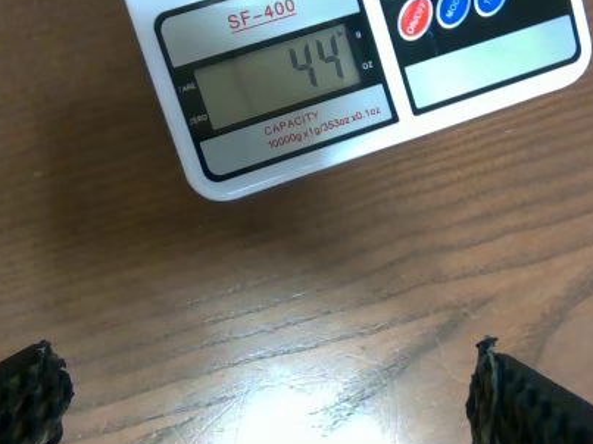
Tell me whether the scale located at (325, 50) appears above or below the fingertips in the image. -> In the image, the scale located at (325, 50) is above the fingertips.
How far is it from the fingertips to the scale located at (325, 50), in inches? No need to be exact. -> 4 inches, roughly.
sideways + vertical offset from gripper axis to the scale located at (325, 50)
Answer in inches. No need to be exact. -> Go 1 inch to the right and 2 inches up.
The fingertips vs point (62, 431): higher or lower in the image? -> The fingertips are higher in the image.
